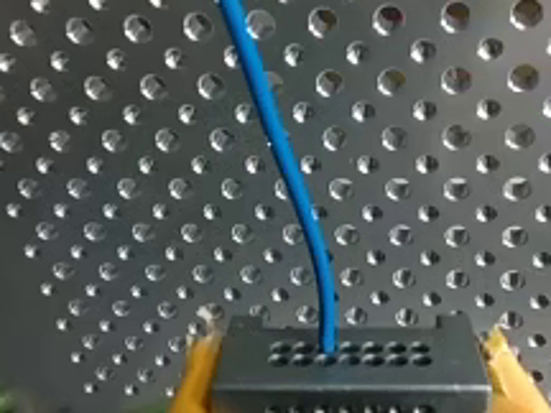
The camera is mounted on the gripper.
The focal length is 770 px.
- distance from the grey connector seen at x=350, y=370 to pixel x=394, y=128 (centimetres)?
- around 15.3 centimetres
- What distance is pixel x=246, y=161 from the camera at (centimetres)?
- around 27.4 centimetres
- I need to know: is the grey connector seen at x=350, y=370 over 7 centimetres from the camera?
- yep
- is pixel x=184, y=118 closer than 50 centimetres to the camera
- yep
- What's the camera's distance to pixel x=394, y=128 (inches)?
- around 10.1 inches
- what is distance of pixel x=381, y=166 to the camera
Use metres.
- around 0.262 metres
